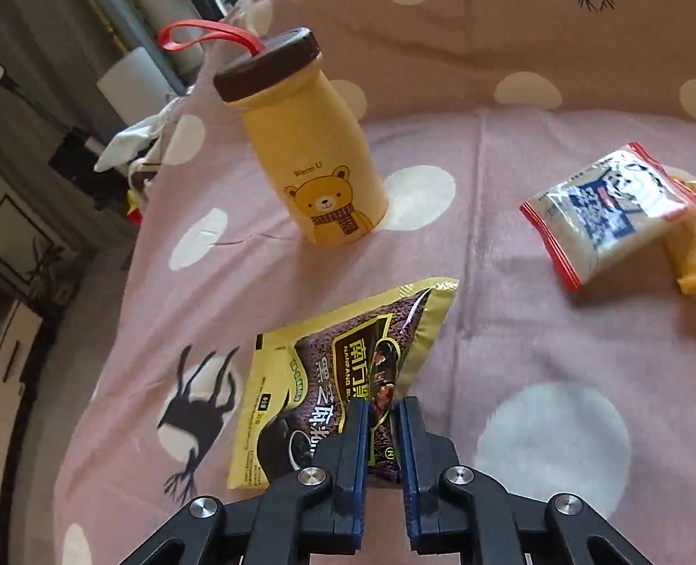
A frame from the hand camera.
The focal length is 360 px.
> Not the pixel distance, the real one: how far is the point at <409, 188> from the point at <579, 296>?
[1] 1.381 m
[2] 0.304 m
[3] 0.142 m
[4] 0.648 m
3
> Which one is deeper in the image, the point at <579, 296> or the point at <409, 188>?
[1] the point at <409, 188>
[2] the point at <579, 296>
1
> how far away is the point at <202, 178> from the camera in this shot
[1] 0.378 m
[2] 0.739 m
1
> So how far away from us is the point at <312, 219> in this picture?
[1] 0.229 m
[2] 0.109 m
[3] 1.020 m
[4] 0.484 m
1
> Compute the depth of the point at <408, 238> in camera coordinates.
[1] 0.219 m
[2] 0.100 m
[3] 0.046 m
1
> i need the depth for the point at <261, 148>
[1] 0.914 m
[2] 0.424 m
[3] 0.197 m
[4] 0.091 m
3
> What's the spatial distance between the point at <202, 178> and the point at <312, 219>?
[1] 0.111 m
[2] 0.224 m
2
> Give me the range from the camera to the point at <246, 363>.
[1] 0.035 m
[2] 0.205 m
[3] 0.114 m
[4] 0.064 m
2
